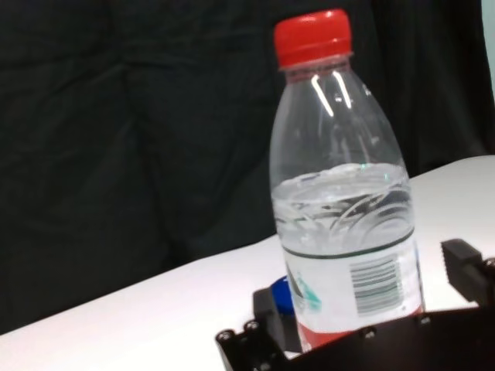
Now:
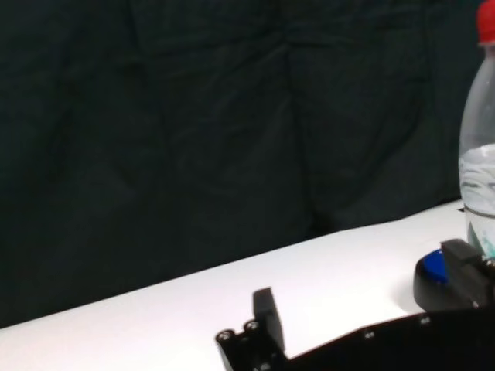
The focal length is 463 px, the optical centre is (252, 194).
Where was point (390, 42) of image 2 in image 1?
[233, 65]
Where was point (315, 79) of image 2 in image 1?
[158, 101]
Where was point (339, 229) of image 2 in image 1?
[196, 257]
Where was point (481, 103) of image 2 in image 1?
[284, 133]
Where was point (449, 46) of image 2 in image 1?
hidden
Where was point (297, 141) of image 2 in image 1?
[144, 167]
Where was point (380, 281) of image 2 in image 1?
[231, 315]
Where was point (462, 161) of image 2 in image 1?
[272, 196]
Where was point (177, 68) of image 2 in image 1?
out of view
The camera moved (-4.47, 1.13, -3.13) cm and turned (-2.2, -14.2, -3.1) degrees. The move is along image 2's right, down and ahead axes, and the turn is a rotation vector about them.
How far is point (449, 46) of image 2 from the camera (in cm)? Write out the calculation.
Same point in image 1: hidden, so can't triangulate
Depth ≈ 59.5 cm
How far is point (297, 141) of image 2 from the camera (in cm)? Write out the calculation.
Same point in image 1: (144, 167)
Lens distortion: small
Corrected for the turn = (144, 167) rotated by (2.2, 14.2, 3.1) degrees = (263, 147)
Disparity in x = 263 - 297 = -34 px
Pixels from centre = 263 - 252 = 11 px
Depth = (focal length * move right - pixels from centre * move ahead) / disparity = (463 * (-4.47) - 11 * (-3.13)) / (-34) = (-2069.61 - (-34.43)) / (-34) = -2035.18 / (-34) = 59.9 cm
